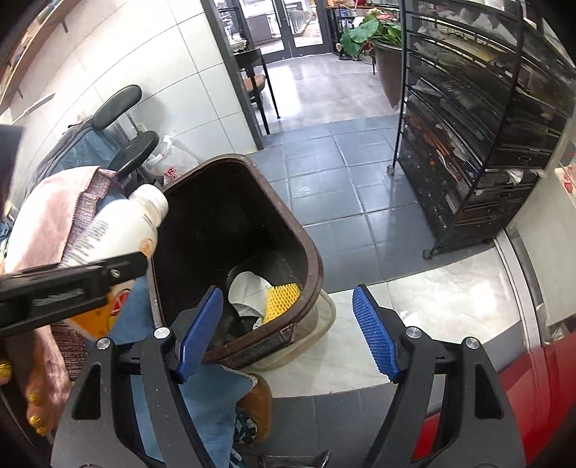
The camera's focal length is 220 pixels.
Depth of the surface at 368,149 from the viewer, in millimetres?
Looks like 1064 mm.
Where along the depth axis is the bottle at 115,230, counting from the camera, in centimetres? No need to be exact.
Roughly 12 cm from the viewpoint.
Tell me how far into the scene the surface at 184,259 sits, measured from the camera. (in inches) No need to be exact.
It's roughly 16 in from the lens.
